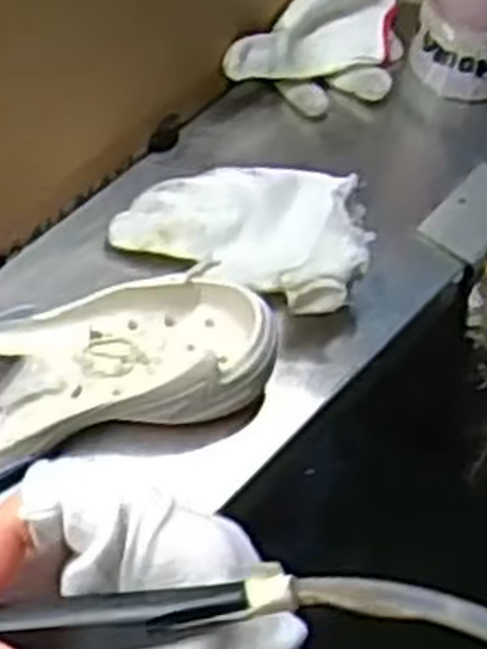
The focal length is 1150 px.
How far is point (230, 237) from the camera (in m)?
0.711
